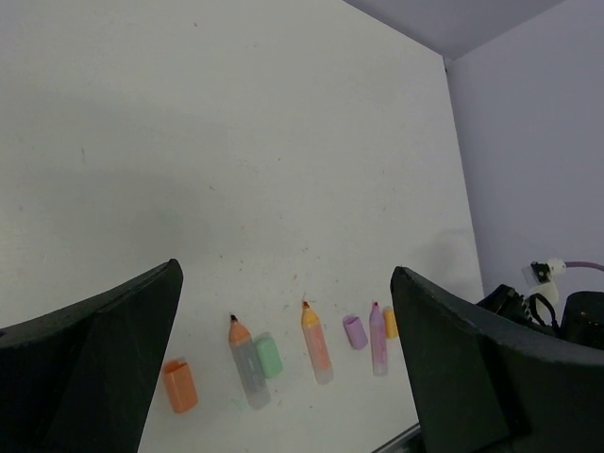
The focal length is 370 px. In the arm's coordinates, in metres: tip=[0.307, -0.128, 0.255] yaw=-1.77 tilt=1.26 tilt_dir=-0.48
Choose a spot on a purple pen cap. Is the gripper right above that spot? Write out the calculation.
Purple pen cap: at (353, 325)
Where the gripper would land: (120, 302)
Error right in the image ≈ 0.293 m
Error up in the image ≈ -0.014 m
Image right, in the arm's axes = (cos(yaw), sin(yaw)) = (cos(-1.77), sin(-1.77)) = (-0.198, -0.980)
Image up, in the arm's axes = (-sin(yaw), cos(yaw)) = (0.980, -0.198)
Move = error right × image right + error up × image up = 0.293 × (-0.198, -0.980) + (-0.014) × (0.980, -0.198) = (-0.072, -0.284) m
New position = tip + move = (0.307, -0.128) + (-0.072, -0.284) = (0.235, -0.412) m
Length of the move = √((-0.072)² + (-0.284)²) = 0.293 m
Lined up (within 0.02 m)? 0.293 ≥ 0.02, so no
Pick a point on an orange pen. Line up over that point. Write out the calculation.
Orange pen: at (311, 323)
Where the gripper would land: (120, 302)
Error right in the image ≈ 0.220 m
Error up in the image ≈ -0.013 m
Image right, in the arm's axes = (cos(yaw), sin(yaw)) = (cos(-1.77), sin(-1.77)) = (-0.198, -0.980)
Image up, in the arm's axes = (-sin(yaw), cos(yaw)) = (0.980, -0.198)
Move = error right × image right + error up × image up = 0.220 × (-0.198, -0.980) + (-0.013) × (0.980, -0.198) = (-0.056, -0.213) m
New position = tip + move = (0.307, -0.128) + (-0.056, -0.213) = (0.251, -0.341) m
Length of the move = √((-0.056)² + (-0.213)²) = 0.220 m
Lined up before the move (within 0.02 m)? 0.220 ≥ 0.02, so no
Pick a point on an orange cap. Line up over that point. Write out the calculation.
Orange cap: at (179, 382)
Where the gripper would land: (120, 302)
Error right in the image ≈ 0.057 m
Error up in the image ≈ -0.070 m
Image right, in the arm's axes = (cos(yaw), sin(yaw)) = (cos(-1.77), sin(-1.77)) = (-0.198, -0.980)
Image up, in the arm's axes = (-sin(yaw), cos(yaw)) = (0.980, -0.198)
Move = error right × image right + error up × image up = 0.057 × (-0.198, -0.980) + (-0.070) × (0.980, -0.198) = (-0.080, -0.042) m
New position = tip + move = (0.307, -0.128) + (-0.080, -0.042) = (0.227, -0.170) m
Length of the move = √((-0.080)² + (-0.042)²) = 0.090 m
Lined up before the move (within 0.02 m)? 0.090 ≥ 0.02, so no
